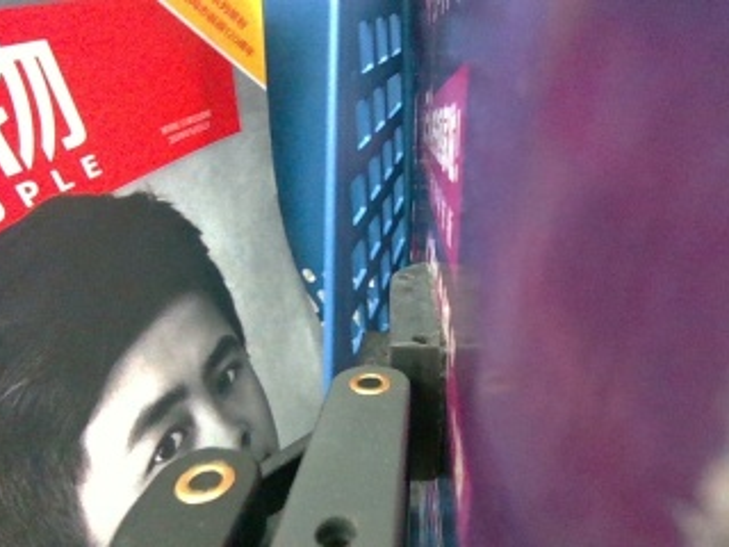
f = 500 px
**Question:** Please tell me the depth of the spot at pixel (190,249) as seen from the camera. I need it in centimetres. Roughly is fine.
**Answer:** Maybe 18 cm.

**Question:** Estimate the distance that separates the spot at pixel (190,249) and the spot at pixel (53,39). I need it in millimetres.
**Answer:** About 71 mm apart.

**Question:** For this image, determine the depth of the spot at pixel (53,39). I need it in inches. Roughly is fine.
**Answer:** Looks like 5 in.

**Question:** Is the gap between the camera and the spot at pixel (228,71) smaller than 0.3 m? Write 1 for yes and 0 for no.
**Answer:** 1

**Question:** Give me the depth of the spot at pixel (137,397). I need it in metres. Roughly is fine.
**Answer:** 0.15 m.

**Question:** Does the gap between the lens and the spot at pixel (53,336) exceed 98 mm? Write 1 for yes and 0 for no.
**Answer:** 1

